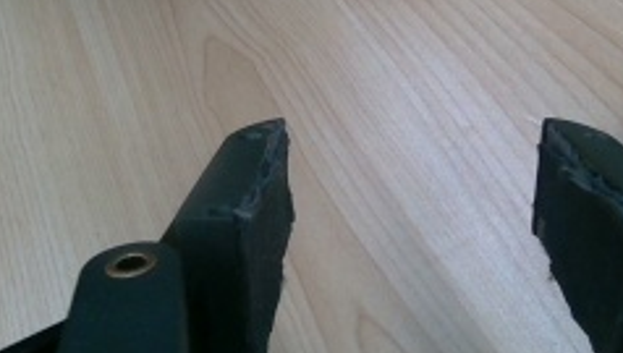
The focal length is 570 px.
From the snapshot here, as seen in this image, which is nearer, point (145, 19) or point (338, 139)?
point (338, 139)

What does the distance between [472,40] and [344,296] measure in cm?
10.3

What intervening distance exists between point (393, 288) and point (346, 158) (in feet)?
0.155

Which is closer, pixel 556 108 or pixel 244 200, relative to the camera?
pixel 244 200

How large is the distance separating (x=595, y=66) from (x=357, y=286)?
0.362ft

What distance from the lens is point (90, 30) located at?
24.8cm

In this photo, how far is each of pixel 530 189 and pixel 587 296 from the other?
0.093 metres

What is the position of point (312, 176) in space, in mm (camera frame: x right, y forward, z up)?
(1, 190, 0)

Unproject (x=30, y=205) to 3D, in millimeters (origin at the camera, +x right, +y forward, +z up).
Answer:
(-98, 211, -10)

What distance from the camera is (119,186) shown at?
0.676 ft

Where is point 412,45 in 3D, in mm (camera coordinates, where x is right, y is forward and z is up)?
(38, 206, 49)

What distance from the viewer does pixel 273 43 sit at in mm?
222

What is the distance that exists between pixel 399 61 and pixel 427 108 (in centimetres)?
2.4

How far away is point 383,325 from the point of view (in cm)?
16.3

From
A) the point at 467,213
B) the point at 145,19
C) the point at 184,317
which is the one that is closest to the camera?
the point at 184,317

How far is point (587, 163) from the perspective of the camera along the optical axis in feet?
0.269

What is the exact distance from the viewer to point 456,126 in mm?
186

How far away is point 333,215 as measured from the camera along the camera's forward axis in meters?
0.182

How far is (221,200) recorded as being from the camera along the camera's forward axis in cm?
7.6

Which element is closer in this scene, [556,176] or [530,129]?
[556,176]

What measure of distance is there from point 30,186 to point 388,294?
136 millimetres

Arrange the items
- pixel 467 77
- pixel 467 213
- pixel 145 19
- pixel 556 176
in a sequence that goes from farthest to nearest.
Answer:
1. pixel 145 19
2. pixel 467 77
3. pixel 467 213
4. pixel 556 176

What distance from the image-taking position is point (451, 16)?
209 mm
